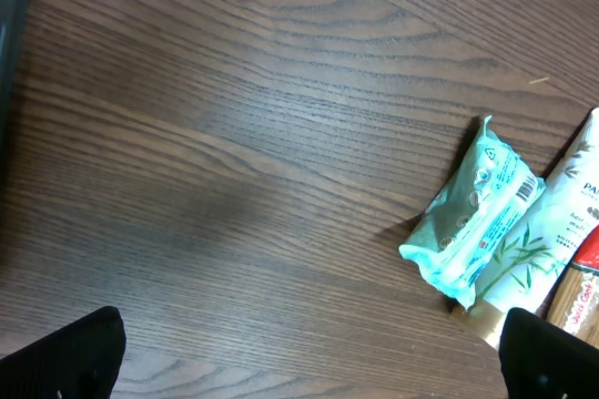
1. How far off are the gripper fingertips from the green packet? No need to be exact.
Around 21 cm
